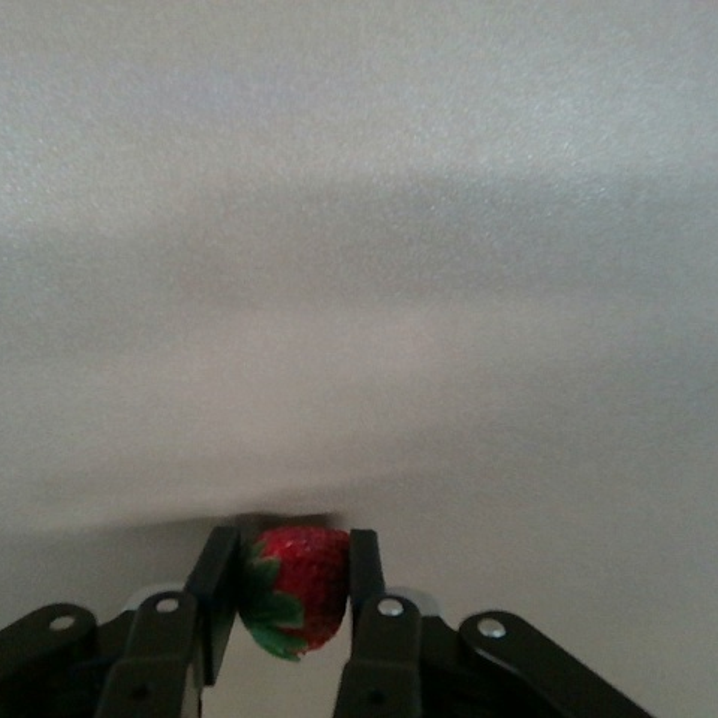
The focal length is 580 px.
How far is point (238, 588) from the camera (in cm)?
14.7
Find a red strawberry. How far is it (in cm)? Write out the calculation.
Location: (292, 602)
Endpoints: (293, 527), (293, 660)
Size in pixels = 660 − 527 = 133 px
True size ≈ 3.3 cm
Distance = focal length × true size / size in pixels = 580 × 3.3 / 133 = 14.4 cm
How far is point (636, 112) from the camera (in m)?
0.150
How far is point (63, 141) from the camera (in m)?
0.130
